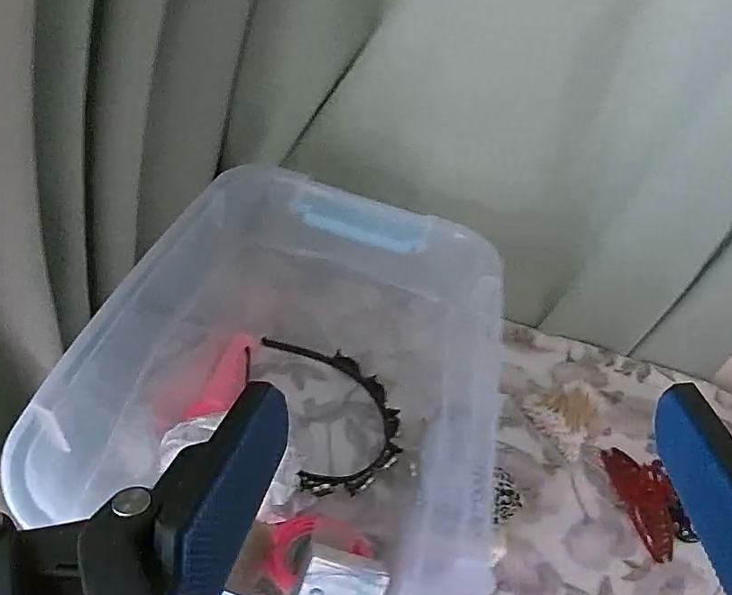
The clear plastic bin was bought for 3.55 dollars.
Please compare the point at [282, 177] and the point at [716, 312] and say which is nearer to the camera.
The point at [282, 177].
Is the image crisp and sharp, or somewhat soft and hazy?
Somewhat soft and hazy
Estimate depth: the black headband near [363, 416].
Approx. 45.6 cm.
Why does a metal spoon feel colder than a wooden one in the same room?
Metal conducts heat away from your hand faster than wood does.
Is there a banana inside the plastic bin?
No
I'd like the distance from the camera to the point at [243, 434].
Approx. 9.6 cm.
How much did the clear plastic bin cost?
3.55 dollars
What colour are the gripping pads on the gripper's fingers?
Blue
